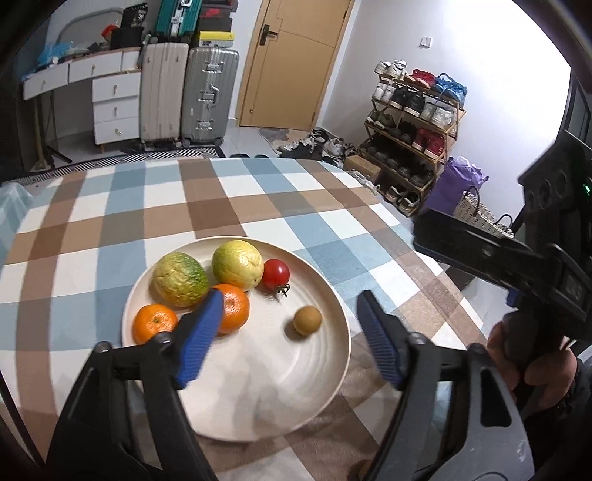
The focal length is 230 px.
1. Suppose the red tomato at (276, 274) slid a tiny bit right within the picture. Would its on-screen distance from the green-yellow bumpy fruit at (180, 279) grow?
yes
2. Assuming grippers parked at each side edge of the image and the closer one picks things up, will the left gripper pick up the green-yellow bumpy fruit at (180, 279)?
yes
